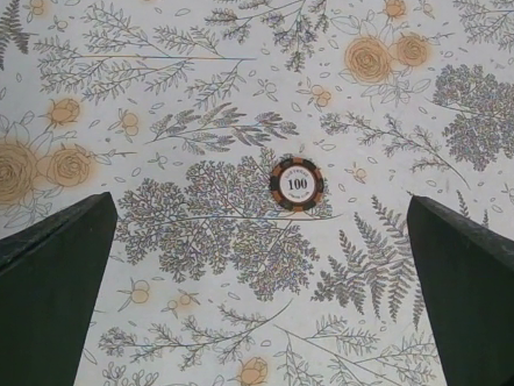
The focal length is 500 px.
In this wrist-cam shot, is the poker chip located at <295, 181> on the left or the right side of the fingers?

Right

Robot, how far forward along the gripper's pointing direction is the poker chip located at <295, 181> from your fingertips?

0.132 meters

